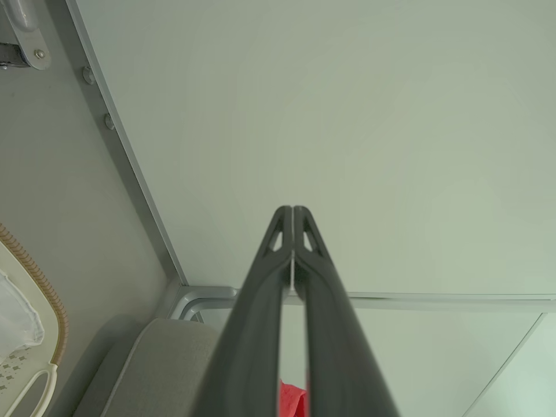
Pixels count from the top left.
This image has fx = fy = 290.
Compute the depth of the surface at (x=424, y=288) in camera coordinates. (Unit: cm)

81 centimeters

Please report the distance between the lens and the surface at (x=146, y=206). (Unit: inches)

33 inches

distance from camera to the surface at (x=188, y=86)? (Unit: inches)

22 inches

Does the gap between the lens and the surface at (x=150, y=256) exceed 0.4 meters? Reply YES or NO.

YES

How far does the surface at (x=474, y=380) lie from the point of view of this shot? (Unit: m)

1.05 meters

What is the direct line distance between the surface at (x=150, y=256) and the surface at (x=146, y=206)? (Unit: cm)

15 centimeters

